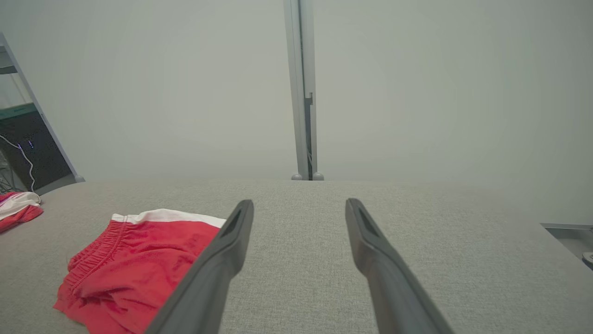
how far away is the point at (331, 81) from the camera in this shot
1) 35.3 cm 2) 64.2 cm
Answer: 2
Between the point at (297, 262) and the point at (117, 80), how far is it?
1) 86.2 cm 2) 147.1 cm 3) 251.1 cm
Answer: 1
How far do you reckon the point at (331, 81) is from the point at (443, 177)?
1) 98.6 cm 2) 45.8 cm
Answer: 2
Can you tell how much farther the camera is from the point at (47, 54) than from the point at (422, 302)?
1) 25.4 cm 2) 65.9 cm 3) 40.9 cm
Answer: 2
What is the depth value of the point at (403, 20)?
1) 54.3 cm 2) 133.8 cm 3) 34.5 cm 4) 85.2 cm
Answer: 1
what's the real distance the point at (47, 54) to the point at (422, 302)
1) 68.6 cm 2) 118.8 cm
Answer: 2
